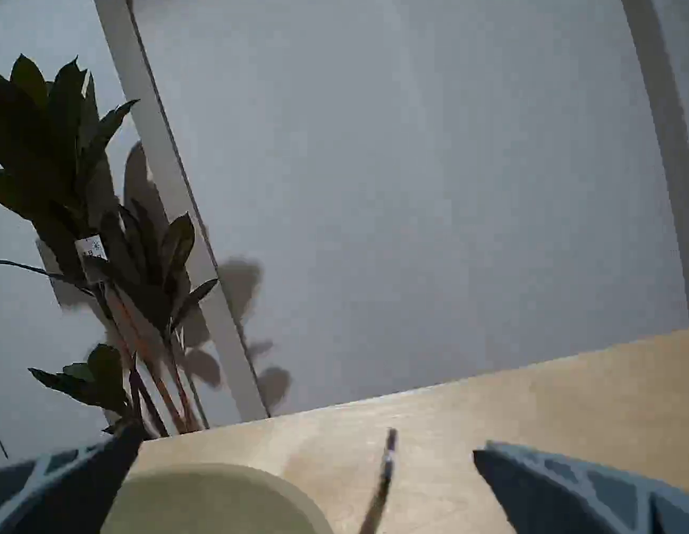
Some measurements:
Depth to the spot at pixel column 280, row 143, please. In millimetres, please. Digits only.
1581
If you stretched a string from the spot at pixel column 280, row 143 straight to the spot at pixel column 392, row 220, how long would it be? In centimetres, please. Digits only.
41.7
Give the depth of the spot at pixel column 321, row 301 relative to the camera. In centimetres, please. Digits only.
165.6
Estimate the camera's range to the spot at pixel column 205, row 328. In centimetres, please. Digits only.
153.5
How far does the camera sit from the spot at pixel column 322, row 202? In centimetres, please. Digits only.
159.3
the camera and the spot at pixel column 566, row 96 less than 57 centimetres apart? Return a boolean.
false
